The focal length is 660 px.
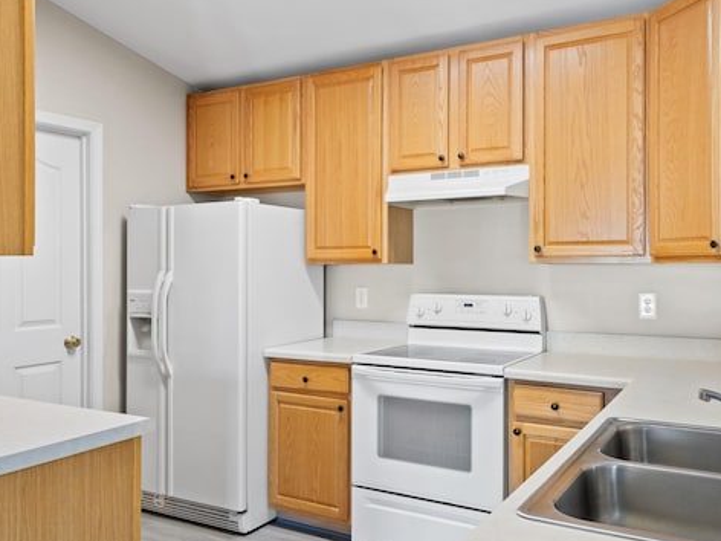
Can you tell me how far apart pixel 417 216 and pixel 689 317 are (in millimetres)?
1376

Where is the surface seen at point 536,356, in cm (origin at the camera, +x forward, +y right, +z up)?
(284, 78, -38)

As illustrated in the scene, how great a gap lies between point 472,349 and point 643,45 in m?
1.51

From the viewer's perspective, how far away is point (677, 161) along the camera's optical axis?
2311mm

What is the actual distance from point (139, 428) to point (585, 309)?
2000mm

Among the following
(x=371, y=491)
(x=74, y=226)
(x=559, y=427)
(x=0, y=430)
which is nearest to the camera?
(x=0, y=430)

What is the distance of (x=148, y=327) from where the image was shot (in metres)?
3.40

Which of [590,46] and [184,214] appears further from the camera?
[184,214]

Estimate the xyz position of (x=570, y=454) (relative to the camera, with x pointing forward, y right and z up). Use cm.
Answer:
(138, 45, -39)

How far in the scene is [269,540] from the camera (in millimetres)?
3055

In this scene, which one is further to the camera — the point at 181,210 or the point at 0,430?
the point at 181,210

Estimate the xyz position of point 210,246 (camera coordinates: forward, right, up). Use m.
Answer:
(3.17, -0.71, 0.11)

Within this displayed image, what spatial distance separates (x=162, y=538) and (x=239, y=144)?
202 centimetres

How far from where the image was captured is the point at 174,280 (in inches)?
129

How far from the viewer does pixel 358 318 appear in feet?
11.8

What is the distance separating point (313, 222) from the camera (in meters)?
3.37

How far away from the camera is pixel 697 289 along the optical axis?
269cm

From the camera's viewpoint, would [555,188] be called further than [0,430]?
Yes

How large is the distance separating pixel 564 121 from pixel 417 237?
1.00 meters

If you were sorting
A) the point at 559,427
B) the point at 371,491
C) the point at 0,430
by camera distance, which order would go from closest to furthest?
1. the point at 0,430
2. the point at 559,427
3. the point at 371,491

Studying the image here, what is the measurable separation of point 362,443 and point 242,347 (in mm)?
714

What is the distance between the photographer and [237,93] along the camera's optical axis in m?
3.65

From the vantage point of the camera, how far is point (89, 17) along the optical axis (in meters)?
3.33
